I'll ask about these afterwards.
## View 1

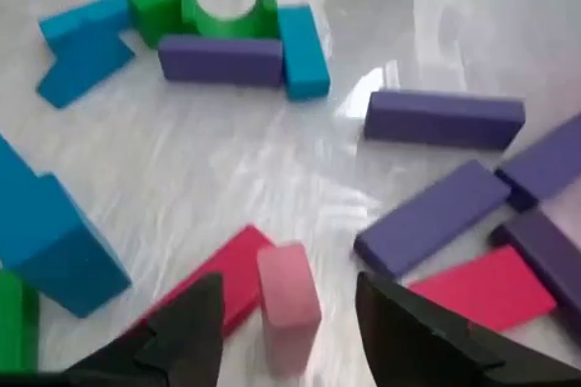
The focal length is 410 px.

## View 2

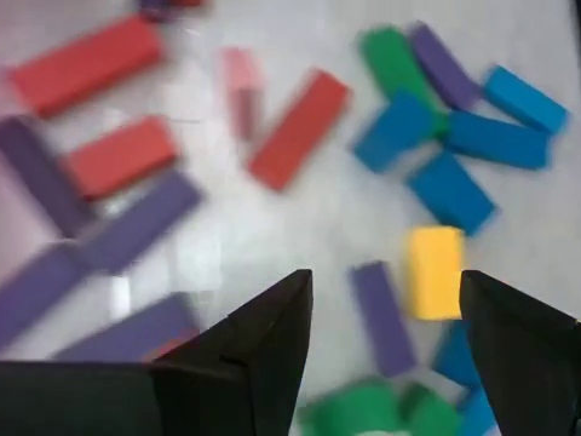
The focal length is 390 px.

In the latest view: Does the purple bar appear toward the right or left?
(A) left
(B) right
(A)

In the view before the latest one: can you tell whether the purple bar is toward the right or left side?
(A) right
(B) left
(A)

